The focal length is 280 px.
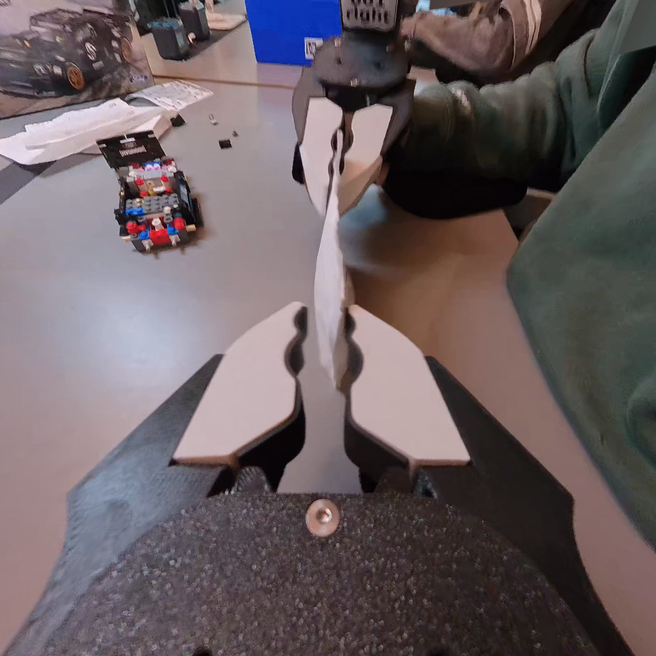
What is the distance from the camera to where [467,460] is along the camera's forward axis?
6.3 cm

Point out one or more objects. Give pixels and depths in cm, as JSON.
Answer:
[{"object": "lego car", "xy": [156, 199], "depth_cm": 27.1}, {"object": "thin white printed sheet", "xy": [328, 276], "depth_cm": 13.5}]

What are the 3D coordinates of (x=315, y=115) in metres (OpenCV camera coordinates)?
(-0.009, -0.157, 0.204)

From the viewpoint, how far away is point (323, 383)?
0.648 ft

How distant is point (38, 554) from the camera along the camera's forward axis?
0.448ft

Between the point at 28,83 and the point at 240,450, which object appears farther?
the point at 28,83

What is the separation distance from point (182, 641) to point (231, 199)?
0.356 m

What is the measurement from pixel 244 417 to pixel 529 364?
0.754ft

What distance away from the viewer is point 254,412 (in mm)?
73

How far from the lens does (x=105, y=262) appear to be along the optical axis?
254mm

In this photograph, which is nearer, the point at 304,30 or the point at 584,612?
the point at 584,612

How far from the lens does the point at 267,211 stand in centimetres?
31.2

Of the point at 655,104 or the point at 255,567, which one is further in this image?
the point at 655,104

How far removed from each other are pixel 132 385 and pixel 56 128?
437mm

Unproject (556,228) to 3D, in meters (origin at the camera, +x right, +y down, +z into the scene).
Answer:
(0.183, -0.080, 0.220)

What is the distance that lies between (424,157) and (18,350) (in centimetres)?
40.9

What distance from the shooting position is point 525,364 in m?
0.215

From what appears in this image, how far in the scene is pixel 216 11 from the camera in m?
0.987
